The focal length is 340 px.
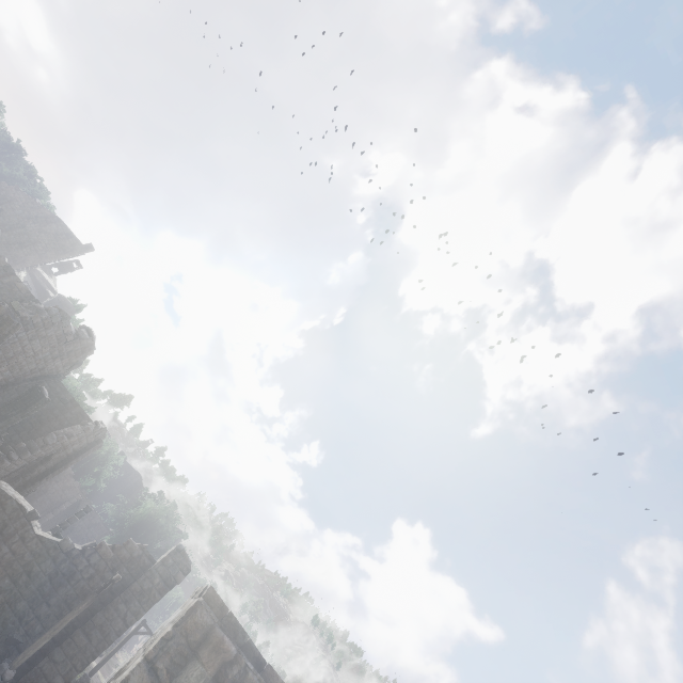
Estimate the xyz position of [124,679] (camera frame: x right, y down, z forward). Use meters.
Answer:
(-4.07, 6.33, 6.40)

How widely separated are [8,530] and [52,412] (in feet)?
42.0

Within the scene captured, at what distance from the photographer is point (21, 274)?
2805 inches

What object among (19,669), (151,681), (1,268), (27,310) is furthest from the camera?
(1,268)

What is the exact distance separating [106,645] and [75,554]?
3.74 m

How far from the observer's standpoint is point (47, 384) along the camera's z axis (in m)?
25.0

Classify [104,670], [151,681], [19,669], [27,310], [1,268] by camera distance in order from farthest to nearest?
[104,670]
[1,268]
[19,669]
[27,310]
[151,681]

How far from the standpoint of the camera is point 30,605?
13.4 m

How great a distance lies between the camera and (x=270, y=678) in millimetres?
7352

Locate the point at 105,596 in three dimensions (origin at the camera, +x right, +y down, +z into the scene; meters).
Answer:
(-10.01, 10.78, 14.46)

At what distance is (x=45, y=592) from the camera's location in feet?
44.9

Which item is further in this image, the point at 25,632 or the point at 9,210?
the point at 9,210

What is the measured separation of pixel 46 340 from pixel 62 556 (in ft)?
30.5

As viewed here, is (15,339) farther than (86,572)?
No

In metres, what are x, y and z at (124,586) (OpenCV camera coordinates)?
(-9.46, 10.67, 14.88)

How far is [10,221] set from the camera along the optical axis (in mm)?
46844

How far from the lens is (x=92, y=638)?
13547 millimetres

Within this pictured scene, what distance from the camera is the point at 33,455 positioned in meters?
19.2

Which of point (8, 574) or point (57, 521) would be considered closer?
point (8, 574)

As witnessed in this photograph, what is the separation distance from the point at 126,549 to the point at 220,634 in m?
11.6

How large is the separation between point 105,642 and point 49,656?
1.74 m

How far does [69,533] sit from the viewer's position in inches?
1416

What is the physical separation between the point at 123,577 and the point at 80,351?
10.1m
